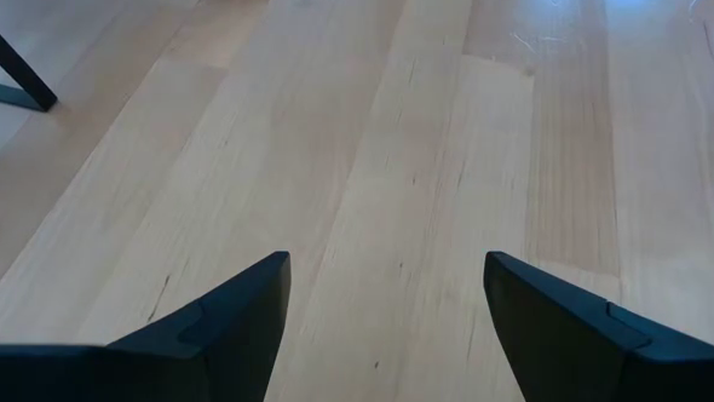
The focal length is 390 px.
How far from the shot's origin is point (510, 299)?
0.092 metres

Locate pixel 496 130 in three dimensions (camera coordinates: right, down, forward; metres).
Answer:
(0.080, -0.041, 0.227)

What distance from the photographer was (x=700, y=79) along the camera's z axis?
0.253 meters

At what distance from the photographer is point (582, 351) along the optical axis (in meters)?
0.068

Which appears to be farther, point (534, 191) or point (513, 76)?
point (513, 76)

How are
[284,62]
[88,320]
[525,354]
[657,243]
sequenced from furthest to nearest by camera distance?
[284,62]
[657,243]
[88,320]
[525,354]

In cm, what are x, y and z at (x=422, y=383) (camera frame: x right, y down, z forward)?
(2.7, 7.6, 16.3)

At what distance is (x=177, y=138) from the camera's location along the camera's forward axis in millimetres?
215

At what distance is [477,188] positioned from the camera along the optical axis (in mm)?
208

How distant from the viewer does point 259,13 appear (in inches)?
10.45

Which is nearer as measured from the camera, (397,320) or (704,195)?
(397,320)

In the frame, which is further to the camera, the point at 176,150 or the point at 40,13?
the point at 40,13

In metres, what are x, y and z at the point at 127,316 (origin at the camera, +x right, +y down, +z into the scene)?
(-0.101, 0.051, 0.169)

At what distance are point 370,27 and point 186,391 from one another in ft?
0.843

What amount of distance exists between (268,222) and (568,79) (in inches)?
8.08

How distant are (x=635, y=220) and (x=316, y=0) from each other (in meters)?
0.240

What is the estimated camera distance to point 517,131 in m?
0.227

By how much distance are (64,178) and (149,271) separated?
0.245 ft

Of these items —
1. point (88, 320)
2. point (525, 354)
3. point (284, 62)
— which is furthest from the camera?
point (284, 62)

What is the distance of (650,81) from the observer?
0.250m

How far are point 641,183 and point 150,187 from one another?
26.2 centimetres

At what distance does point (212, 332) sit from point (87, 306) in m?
0.148

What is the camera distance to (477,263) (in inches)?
7.42
